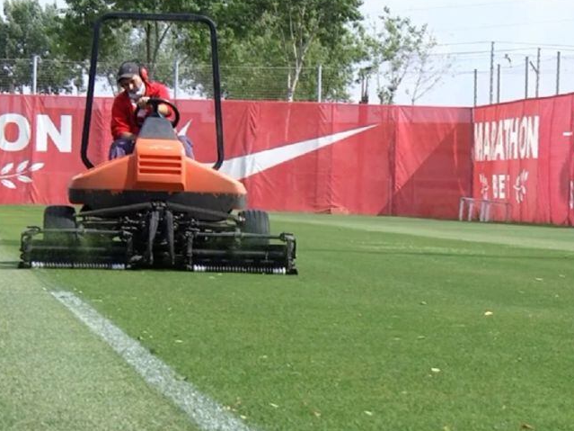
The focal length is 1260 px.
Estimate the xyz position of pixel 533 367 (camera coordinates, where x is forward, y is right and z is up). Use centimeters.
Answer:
(537, 105, -64)

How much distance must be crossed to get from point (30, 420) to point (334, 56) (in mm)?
55498

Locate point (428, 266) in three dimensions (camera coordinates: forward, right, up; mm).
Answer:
(11847, 1323, -480)

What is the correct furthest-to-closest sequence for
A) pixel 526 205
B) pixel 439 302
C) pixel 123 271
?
pixel 526 205
pixel 123 271
pixel 439 302

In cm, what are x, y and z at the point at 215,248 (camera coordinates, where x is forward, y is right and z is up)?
(1054, -60, -28)

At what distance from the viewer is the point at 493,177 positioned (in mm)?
33930

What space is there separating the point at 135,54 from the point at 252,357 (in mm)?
70572

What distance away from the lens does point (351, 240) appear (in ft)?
56.1

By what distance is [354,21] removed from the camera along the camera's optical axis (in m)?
49.1

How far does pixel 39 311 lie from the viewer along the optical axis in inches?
272

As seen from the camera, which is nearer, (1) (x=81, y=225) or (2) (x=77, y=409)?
(2) (x=77, y=409)

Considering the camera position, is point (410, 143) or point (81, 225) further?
point (410, 143)

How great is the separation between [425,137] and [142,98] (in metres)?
25.1

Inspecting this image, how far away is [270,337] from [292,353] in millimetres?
505

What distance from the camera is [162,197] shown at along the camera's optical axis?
10273mm

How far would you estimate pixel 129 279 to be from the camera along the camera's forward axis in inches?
364

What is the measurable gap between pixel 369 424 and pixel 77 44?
44254mm

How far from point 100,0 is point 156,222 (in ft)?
122

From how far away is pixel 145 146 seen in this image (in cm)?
1010

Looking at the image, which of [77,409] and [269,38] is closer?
[77,409]

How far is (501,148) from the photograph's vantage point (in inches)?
1321

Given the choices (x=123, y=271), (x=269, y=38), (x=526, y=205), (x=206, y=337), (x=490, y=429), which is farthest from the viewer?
(x=269, y=38)

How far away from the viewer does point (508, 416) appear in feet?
13.9
